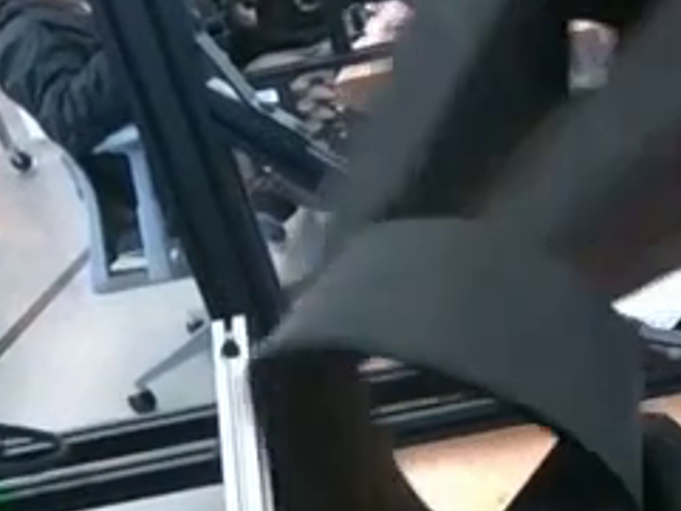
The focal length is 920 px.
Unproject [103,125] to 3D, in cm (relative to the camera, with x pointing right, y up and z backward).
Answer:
(-48.5, 27.4, -212.7)

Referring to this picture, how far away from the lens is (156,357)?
2860 millimetres

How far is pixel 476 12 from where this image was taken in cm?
10.4

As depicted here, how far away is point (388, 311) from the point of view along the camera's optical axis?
0.083 meters

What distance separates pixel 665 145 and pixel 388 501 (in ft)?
0.185

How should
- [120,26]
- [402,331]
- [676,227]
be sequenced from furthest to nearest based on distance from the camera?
[120,26] > [676,227] > [402,331]

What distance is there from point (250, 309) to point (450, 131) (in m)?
0.450

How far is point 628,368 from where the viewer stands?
9.2cm

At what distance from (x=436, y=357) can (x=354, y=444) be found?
3.5cm

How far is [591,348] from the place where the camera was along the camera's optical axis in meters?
0.088

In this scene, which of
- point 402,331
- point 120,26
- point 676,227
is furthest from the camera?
point 120,26

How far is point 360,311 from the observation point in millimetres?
84

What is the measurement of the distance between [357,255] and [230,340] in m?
0.462

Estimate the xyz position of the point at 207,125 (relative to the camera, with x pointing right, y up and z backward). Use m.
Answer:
(-0.065, 0.067, -0.510)

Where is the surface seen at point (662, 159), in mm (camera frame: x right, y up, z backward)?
(34, 10, -92)

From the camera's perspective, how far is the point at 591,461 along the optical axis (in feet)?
0.275

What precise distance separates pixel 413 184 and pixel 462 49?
0.059 ft

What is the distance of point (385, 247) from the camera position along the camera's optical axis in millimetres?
89

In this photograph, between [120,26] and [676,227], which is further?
[120,26]

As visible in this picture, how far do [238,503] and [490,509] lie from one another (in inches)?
5.28

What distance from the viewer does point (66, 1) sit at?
2.177 meters

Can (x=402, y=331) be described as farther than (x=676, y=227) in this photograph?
No
